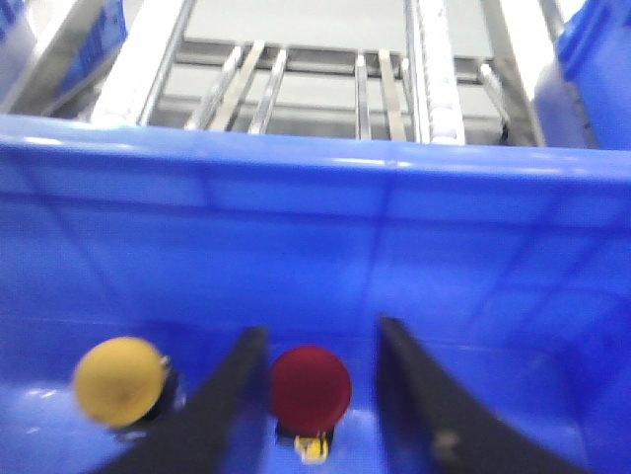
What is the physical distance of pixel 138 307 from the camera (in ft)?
0.914

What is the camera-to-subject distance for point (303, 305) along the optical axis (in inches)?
10.47

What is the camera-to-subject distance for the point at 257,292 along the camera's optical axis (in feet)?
0.843

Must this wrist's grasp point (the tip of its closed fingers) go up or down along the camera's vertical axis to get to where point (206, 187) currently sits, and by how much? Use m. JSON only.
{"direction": "up", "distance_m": 0.047}

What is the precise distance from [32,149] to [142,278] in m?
0.093

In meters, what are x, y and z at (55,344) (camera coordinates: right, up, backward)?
(-0.155, -0.071, -0.295)

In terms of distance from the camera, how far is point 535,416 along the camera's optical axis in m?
0.282

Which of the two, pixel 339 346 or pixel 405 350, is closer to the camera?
pixel 405 350

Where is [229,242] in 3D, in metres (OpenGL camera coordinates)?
(-0.038, -0.007, -0.219)

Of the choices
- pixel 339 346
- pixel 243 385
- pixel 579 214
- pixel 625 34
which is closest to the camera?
pixel 243 385

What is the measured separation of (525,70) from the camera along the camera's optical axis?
0.463 metres

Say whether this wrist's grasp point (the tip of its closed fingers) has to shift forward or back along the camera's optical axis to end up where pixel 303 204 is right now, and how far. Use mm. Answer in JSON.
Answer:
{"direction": "forward", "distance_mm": 78}

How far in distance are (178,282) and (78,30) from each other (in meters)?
0.378

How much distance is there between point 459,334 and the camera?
0.287 m

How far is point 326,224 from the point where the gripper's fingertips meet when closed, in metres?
0.094

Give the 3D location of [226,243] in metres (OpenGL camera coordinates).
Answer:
(-0.039, -0.008, -0.220)

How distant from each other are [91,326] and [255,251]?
0.142 metres

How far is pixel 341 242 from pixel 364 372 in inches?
4.46

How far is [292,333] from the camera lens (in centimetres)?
29.5

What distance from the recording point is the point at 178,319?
28.9 centimetres

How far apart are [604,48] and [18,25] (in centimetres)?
53.2

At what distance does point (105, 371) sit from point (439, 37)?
0.464 metres

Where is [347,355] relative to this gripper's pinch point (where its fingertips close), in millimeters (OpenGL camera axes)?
(18, -46, -180)

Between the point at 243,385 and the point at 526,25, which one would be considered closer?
the point at 243,385

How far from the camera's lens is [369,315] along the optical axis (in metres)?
0.272

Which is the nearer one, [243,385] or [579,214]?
[243,385]

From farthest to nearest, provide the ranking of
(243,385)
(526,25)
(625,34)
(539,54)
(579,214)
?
1. (526,25)
2. (539,54)
3. (625,34)
4. (579,214)
5. (243,385)
